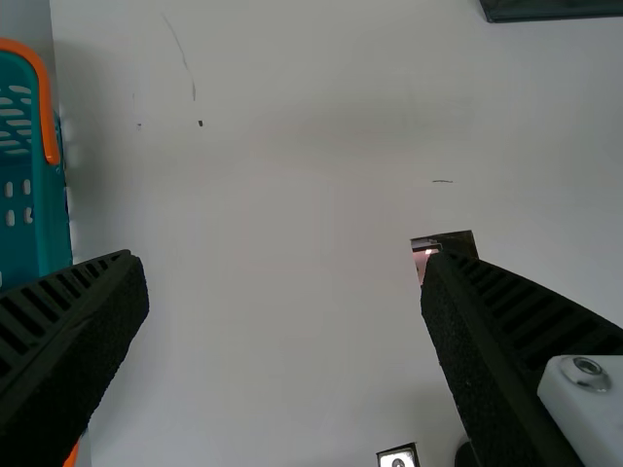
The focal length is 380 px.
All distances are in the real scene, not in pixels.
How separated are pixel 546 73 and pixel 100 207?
20.45 inches

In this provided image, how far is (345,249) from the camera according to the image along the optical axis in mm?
372

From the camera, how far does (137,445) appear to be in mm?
311

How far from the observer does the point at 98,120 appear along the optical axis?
36.4 cm

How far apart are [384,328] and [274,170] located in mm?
187

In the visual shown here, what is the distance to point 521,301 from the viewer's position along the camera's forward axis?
3.48 inches

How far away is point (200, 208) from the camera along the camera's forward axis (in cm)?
36.0

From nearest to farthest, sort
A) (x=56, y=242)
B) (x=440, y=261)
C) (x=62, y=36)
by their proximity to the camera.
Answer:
(x=440, y=261)
(x=56, y=242)
(x=62, y=36)

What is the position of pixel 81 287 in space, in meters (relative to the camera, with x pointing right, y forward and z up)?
(-0.057, 0.093, -0.015)

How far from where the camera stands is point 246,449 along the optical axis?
32.1 cm

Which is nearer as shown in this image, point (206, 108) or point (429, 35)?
point (206, 108)

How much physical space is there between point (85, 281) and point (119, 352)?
2.0 cm

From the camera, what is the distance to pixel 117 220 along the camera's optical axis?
34.7 centimetres

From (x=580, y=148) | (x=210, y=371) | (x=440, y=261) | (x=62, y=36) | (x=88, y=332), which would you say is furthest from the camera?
(x=580, y=148)

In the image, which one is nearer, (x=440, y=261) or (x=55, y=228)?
(x=440, y=261)

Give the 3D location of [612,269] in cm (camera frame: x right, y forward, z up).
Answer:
(33.0, 41.1, -4.5)

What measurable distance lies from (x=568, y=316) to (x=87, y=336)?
105mm

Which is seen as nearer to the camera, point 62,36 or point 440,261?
point 440,261

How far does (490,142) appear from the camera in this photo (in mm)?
423

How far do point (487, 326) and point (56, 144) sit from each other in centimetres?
33.3

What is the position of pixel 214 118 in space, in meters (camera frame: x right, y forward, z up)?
(-0.098, 0.382, 0.110)

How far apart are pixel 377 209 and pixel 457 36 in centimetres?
24.3

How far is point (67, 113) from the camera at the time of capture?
0.361m
